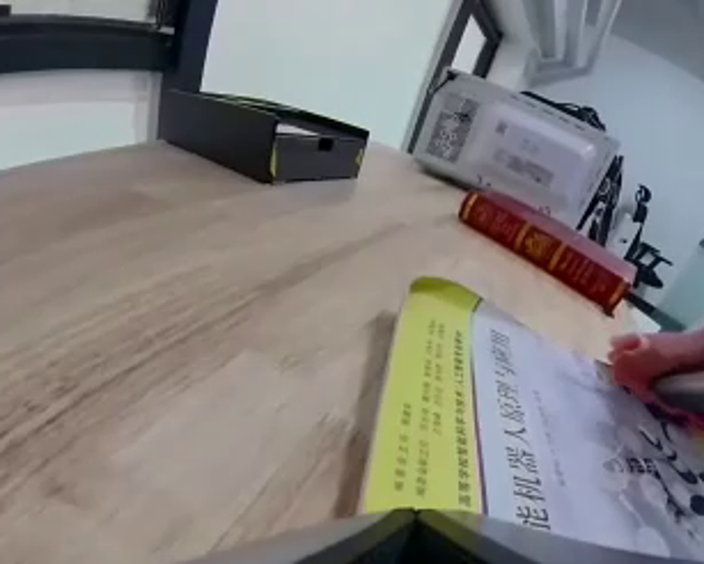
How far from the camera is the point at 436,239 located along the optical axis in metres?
0.418

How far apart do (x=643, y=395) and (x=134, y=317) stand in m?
0.345

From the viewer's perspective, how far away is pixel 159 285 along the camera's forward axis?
20.8 centimetres

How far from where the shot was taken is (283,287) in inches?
9.33

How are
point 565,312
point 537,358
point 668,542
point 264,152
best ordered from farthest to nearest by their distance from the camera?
point 264,152 > point 565,312 > point 537,358 > point 668,542

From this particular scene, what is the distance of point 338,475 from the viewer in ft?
0.408

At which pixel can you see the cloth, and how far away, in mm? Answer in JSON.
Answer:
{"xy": [682, 356], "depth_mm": 176}

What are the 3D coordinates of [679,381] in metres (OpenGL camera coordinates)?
(0.234, -0.063, -0.174)

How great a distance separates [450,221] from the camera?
51.9 cm

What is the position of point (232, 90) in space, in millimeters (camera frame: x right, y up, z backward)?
(-369, 585, -1018)

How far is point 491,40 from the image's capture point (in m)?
2.562

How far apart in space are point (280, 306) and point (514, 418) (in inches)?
5.99

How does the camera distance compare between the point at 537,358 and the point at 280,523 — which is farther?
the point at 537,358

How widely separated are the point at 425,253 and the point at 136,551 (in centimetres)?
33.8

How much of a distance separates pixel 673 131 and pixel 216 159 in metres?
4.405

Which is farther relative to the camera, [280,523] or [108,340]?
[108,340]

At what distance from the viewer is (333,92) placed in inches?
56.94

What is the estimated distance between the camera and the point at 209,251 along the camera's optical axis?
0.258 meters
